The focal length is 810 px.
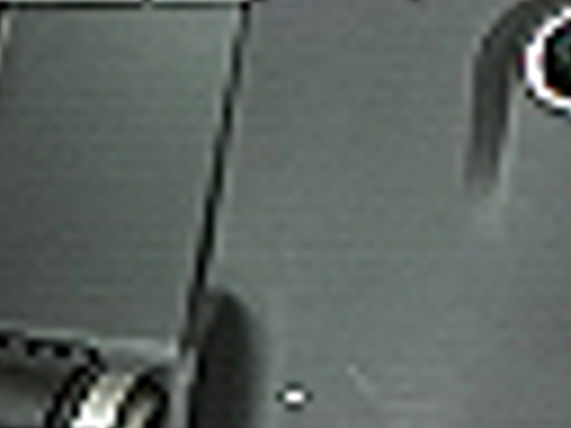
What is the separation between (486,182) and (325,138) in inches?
3.31

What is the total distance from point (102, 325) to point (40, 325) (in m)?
0.039

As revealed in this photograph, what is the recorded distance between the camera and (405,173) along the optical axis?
1.446 ft

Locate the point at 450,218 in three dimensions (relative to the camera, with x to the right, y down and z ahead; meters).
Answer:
(0.081, 0.003, 0.433)

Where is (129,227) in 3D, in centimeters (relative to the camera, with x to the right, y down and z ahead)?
(-9.2, 0.8, 47.1)

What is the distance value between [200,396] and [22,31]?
11.38 inches

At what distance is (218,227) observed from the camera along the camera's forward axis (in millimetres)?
436

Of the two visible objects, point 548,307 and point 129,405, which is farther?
point 548,307

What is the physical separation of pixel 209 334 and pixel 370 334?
8.1cm

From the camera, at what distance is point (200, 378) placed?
407mm

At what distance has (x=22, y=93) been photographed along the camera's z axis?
0.518m

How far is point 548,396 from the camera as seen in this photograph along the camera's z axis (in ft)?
1.333

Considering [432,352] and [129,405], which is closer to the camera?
[129,405]

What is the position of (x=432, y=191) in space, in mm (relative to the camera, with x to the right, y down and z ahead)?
(73, -10, 437)

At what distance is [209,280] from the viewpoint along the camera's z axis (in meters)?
0.425

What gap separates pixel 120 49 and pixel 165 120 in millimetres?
64

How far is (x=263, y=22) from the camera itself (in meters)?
0.471

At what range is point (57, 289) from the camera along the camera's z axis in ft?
1.508

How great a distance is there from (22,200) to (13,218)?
13 millimetres

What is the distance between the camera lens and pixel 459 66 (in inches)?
17.91

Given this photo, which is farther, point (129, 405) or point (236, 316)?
point (236, 316)
